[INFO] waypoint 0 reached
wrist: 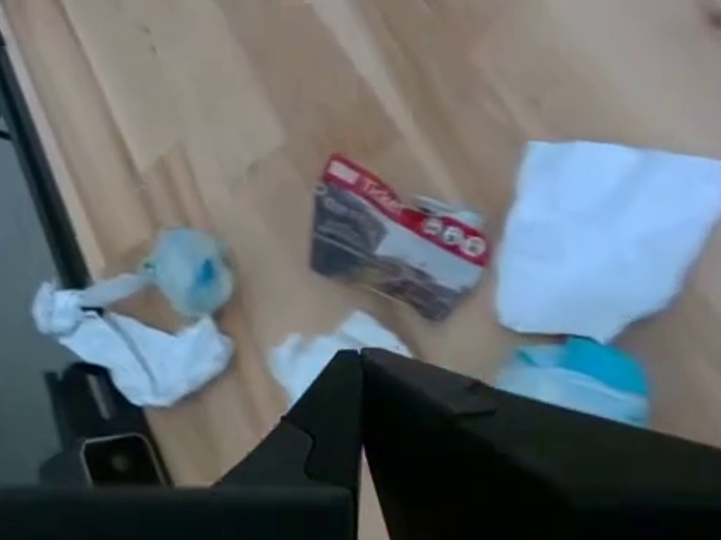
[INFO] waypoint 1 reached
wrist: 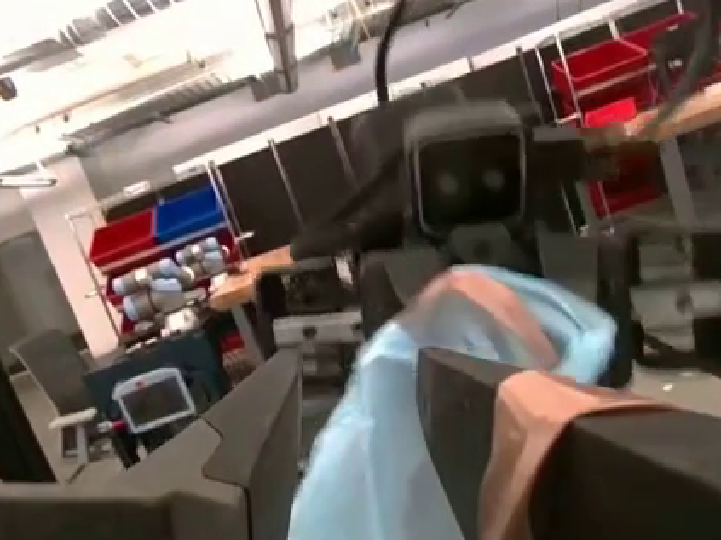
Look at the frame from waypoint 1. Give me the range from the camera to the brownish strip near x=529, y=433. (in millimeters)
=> 65mm
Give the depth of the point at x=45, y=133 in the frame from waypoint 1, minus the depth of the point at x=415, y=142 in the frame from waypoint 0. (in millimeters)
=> 4012mm
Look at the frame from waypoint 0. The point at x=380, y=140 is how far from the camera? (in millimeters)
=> 266mm
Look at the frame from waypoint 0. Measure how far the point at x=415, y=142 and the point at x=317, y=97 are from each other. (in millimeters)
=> 57mm
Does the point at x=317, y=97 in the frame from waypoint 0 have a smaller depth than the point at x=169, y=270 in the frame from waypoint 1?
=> yes
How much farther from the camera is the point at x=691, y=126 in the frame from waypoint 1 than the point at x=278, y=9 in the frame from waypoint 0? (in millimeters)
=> 2395mm
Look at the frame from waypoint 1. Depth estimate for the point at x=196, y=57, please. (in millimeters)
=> 4301mm
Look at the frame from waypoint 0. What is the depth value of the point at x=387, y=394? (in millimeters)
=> 84mm
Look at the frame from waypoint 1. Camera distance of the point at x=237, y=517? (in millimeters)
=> 61mm
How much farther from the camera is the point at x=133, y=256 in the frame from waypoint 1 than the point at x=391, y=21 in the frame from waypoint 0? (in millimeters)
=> 3726mm
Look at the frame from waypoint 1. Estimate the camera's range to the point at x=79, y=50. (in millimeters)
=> 3594mm
